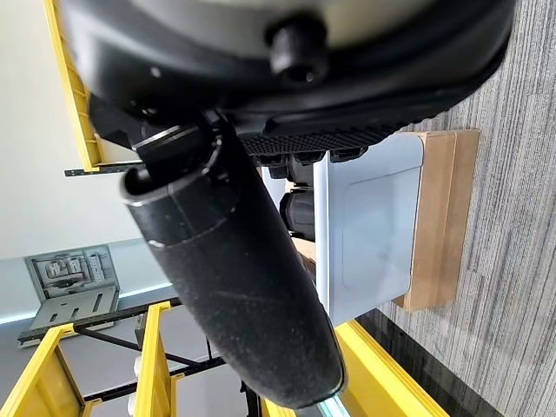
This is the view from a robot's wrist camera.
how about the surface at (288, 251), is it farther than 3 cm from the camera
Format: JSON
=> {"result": true}
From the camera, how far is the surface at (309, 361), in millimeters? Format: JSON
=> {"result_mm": 74}
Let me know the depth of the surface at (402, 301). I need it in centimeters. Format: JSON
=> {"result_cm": 70.5}
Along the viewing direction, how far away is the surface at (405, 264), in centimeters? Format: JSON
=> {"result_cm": 65.3}
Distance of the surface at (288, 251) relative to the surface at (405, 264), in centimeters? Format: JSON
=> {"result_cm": 67.2}
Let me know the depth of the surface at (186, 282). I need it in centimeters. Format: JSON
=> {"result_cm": 6.2}
